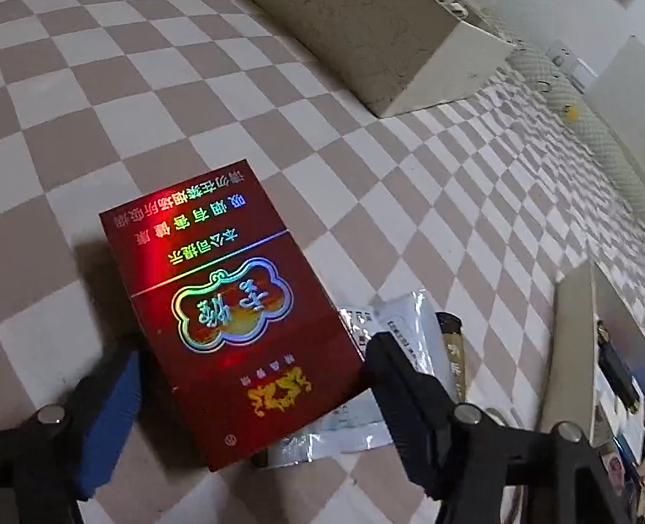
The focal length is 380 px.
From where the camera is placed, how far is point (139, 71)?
0.17 metres

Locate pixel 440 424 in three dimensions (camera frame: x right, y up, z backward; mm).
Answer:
(28, -37, -78)

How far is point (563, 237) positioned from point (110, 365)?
48.8cm

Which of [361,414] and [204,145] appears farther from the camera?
[204,145]

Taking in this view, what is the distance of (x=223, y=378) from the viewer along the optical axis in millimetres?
99

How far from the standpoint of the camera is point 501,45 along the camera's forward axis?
13.96 inches

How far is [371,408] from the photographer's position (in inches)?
5.78

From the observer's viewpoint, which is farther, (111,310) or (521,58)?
(521,58)

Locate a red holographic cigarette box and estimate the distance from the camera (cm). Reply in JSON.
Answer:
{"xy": [226, 318], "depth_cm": 10.5}

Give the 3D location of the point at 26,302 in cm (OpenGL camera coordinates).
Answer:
(-9.3, -1.5, -9.4)

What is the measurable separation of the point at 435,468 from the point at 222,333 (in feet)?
0.22

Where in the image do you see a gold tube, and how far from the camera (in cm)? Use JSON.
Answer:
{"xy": [451, 355], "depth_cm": 18.2}

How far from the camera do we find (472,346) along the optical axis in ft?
0.69

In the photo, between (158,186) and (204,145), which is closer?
(158,186)

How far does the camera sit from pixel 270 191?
0.594 feet

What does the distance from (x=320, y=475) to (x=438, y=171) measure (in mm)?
264

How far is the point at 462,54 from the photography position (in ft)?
0.97

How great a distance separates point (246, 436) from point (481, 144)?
1.406 ft

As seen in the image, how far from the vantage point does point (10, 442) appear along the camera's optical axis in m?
0.06

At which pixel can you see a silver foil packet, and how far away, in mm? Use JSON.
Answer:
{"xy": [417, 328], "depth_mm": 172}
